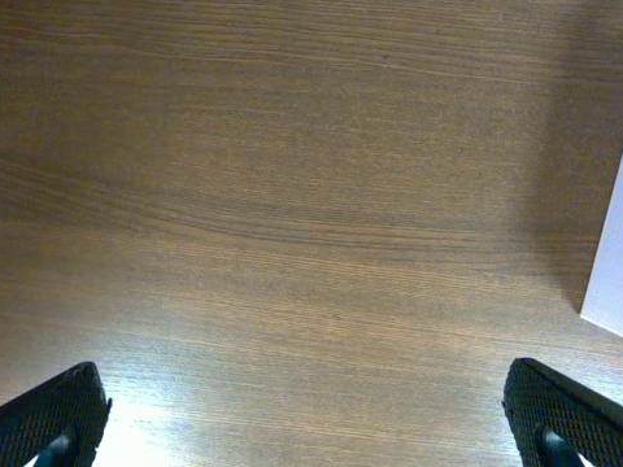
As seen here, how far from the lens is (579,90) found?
0.366m

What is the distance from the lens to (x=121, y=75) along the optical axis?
0.406 m

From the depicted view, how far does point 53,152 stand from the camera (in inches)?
16.45

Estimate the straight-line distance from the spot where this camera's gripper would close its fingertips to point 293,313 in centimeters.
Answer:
31.0

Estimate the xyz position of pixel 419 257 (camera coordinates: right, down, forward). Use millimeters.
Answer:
(99, 22, 388)

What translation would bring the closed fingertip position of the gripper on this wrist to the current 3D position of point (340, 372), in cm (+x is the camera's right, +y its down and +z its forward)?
(2.9, 9.9, 30.6)

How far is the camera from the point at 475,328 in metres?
0.386

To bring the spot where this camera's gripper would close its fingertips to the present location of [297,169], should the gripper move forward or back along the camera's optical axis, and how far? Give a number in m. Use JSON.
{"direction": "forward", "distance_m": 0.299}

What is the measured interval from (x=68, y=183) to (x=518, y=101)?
434 mm

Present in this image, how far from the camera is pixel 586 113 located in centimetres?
36.6

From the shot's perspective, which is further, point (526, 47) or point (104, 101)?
point (104, 101)

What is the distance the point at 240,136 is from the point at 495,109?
0.232 metres

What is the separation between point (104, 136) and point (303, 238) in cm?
21.9

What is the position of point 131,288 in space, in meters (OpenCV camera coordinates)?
(-0.179, 0.055, 0.417)

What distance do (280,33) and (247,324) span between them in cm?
27.7

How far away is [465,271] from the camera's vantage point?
384 mm

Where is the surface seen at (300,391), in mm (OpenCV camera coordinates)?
(-11, 152, 406)

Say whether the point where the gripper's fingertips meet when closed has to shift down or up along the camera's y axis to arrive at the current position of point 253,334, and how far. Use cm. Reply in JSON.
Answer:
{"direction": "down", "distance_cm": 6.3}

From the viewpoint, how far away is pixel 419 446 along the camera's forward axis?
397 mm

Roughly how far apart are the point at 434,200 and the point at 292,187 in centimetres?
13.0

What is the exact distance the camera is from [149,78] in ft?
1.325

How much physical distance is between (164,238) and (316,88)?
204 millimetres

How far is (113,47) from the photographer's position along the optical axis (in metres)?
0.406

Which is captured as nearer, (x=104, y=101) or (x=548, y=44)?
(x=548, y=44)
